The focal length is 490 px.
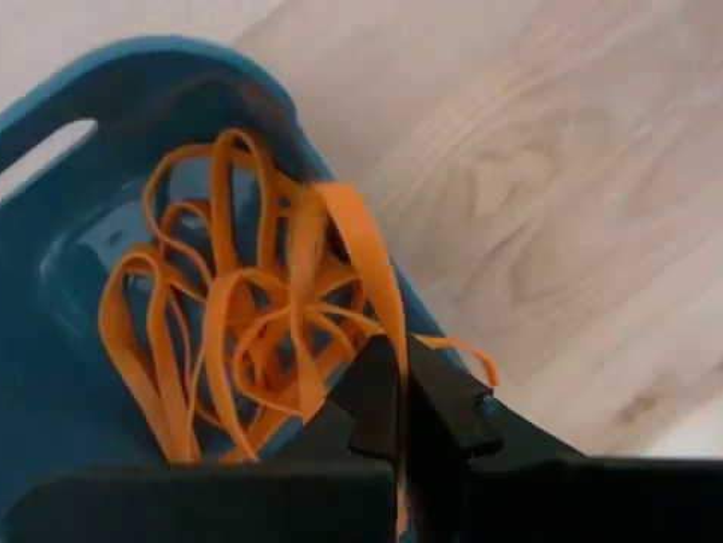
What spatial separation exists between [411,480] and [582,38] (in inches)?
5.33

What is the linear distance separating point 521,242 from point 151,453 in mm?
136

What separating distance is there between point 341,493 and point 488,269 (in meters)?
0.135

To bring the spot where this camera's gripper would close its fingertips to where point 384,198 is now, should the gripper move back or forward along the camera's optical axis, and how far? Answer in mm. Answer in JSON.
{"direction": "forward", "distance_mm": 41}

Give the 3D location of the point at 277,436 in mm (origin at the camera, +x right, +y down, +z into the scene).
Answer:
(-26, 51, 151)

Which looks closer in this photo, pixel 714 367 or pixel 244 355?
pixel 244 355

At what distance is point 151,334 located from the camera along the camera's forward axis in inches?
5.48

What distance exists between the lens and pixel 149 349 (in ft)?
0.477

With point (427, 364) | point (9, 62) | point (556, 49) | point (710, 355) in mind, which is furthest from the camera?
point (710, 355)

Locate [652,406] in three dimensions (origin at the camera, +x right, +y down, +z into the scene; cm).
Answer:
(10.9, 5.1, 18.6)

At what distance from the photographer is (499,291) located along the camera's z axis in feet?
0.539

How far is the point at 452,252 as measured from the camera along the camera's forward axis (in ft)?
0.519

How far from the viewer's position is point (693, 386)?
0.186m

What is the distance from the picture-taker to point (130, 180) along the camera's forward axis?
136 millimetres

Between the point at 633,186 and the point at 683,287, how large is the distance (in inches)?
1.69

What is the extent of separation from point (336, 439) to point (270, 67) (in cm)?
11.2

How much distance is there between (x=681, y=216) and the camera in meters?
0.167

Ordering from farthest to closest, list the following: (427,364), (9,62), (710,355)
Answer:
1. (710,355)
2. (9,62)
3. (427,364)

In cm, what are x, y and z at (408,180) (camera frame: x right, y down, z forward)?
(1.4, -2.8, 15.0)

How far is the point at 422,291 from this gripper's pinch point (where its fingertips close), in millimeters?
54

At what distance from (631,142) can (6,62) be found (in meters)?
0.184

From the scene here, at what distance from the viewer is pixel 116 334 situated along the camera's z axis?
14.0cm

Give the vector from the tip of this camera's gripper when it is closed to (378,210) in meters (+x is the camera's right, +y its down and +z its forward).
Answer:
(-0.001, -0.039, 0.042)

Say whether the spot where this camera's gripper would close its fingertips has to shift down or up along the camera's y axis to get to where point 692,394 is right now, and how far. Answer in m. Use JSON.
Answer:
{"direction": "down", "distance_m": 0.026}

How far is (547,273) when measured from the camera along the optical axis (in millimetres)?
165

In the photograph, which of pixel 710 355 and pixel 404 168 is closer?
pixel 404 168

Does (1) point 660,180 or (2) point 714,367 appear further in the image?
(2) point 714,367
